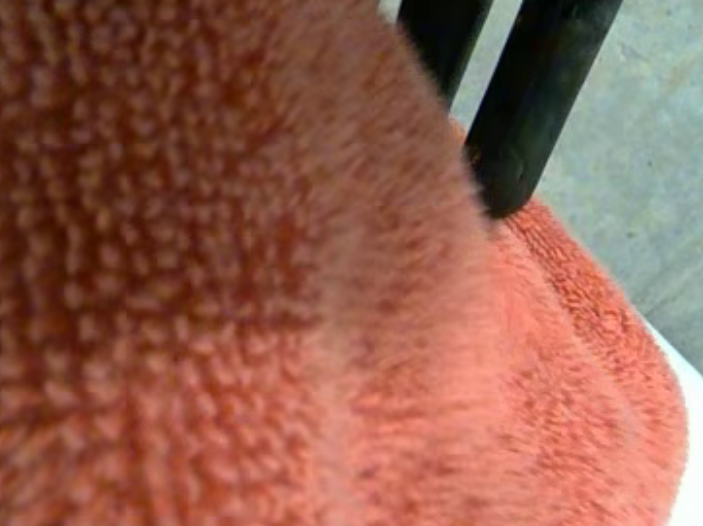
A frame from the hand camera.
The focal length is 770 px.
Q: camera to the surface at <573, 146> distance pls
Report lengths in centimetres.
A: 66.9 cm
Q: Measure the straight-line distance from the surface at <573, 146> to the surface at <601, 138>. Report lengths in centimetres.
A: 2.2 cm
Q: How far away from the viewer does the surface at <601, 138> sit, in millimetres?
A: 659 mm
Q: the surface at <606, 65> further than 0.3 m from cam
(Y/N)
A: Y
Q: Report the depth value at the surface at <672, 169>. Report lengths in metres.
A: 0.632 m
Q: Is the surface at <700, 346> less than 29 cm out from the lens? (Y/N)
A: N
